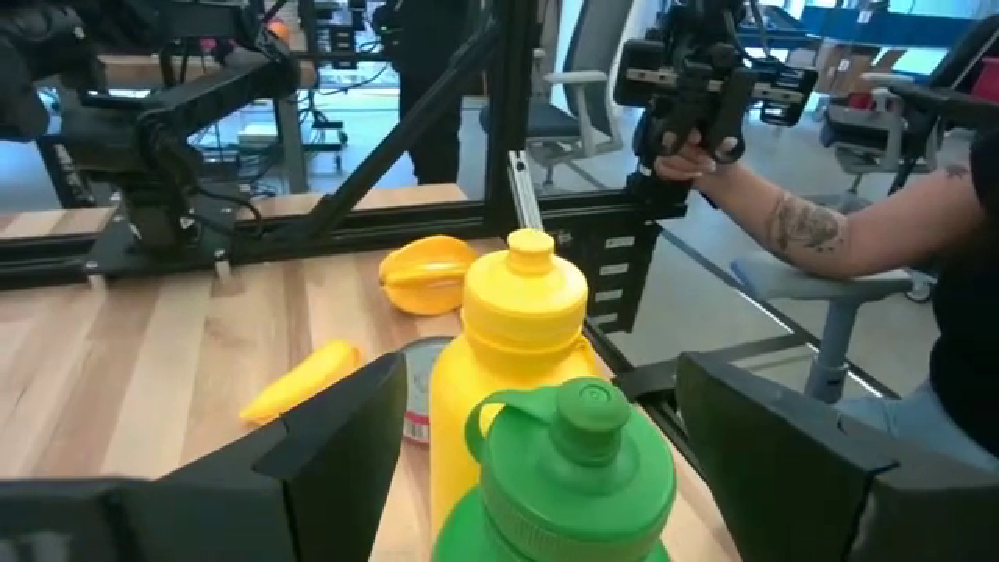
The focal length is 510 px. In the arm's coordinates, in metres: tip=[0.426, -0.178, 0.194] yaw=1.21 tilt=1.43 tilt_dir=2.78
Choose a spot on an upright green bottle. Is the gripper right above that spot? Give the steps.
Upright green bottle: pixel (558, 484)
Going straight down, the gripper lands at: (538, 464)
Error right in the image: about 0.005 m
Error up in the image: about -0.004 m
Image right, in the arm's axes = (cos(yaw), sin(yaw)) = (cos(1.21), sin(1.21)) = (0.353, 0.936)
Image up, in the arm's axes = (-sin(yaw), cos(yaw)) = (-0.936, 0.353)
Move = error right * image right + error up * image up = 0.005 * (0.353, 0.936) + (-0.004) * (-0.936, 0.353) = (0.006, 0.003) m
New position = tip + move = (0.426, -0.178) + (0.006, 0.003) = (0.432, -0.175) m
Distance to move = sqrt(0.006^2 + 0.003^2) = 0.007 m
Lined up (within 0.02 m)? 0.007 < 0.02, so yes
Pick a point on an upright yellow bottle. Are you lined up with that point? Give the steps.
Upright yellow bottle: pixel (508, 337)
Going straight down, the gripper lands at: (538, 464)
Error right in the image: about -0.006 m
Error up in the image: about 0.064 m
Image right, in the arm's axes = (cos(yaw), sin(yaw)) = (cos(1.21), sin(1.21)) = (0.353, 0.936)
Image up, in the arm's axes = (-sin(yaw), cos(yaw)) = (-0.936, 0.353)
Move = error right * image right + error up * image up = -0.006 * (0.353, 0.936) + 0.064 * (-0.936, 0.353) = (-0.062, 0.017) m
New position = tip + move = (0.426, -0.178) + (-0.062, 0.017) = (0.364, -0.161) m
Distance to move = sqrt((-0.062)^2 + 0.017^2) = 0.064 m
Lined up (within 0.02 m)? 0.064 >= 0.02, so no
